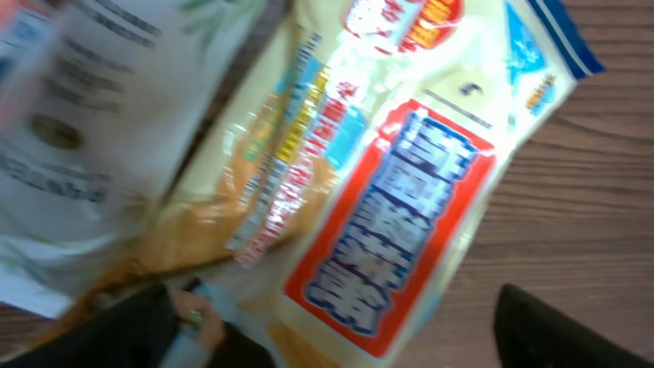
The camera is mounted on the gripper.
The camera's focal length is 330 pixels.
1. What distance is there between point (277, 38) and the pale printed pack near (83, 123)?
0.069 metres
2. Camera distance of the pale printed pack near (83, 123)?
0.086 metres
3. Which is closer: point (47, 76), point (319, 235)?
Point (47, 76)
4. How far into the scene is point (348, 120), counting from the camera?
0.117 metres
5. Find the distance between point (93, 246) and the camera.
0.108 metres
